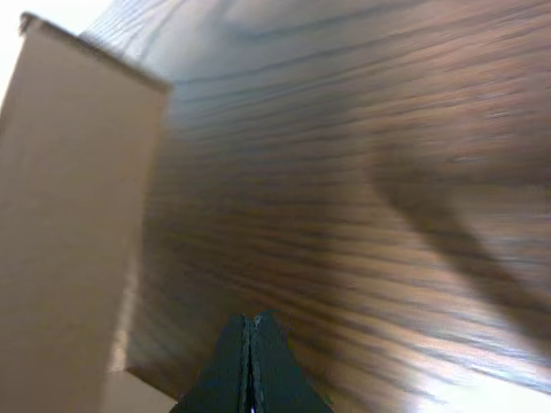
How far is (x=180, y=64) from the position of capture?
254 millimetres

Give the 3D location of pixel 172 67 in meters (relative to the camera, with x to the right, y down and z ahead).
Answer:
(-0.074, -0.100, 0.262)

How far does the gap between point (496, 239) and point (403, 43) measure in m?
0.076

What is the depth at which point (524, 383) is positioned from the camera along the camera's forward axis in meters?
0.104

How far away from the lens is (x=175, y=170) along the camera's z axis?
0.245 metres

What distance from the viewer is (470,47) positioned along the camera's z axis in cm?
12.1

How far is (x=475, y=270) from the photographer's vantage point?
0.114 m

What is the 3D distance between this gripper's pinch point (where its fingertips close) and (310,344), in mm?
67

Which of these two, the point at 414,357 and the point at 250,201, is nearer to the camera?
the point at 414,357

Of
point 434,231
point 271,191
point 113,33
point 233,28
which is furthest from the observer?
point 113,33

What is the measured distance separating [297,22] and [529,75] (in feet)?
0.341

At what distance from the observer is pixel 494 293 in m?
0.111

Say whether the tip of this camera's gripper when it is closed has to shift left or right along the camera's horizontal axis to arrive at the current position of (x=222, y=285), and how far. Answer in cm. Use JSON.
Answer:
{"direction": "left", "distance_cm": 2.2}

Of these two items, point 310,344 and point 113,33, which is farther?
point 113,33

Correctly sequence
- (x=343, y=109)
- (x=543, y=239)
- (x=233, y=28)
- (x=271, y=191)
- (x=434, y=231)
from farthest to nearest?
(x=233, y=28) > (x=271, y=191) > (x=343, y=109) > (x=434, y=231) > (x=543, y=239)

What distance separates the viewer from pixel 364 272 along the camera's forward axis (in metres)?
0.140

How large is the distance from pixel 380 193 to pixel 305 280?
49 mm

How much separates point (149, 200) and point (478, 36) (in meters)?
0.220

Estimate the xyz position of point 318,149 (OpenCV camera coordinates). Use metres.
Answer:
(0.018, -0.024, 0.161)

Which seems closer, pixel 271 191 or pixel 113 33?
pixel 271 191

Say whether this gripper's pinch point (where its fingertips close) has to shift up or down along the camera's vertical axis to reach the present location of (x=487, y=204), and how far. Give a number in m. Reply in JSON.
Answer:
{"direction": "up", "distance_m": 0.035}

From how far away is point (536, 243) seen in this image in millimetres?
105

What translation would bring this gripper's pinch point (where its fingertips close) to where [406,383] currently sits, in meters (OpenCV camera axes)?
(0.050, 0.024, 0.031)

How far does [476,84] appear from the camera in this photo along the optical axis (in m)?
0.119

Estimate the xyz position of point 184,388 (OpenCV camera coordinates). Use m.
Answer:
(-0.054, 0.106, 0.214)

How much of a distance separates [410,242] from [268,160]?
0.265ft

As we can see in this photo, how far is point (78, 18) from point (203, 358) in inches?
17.42
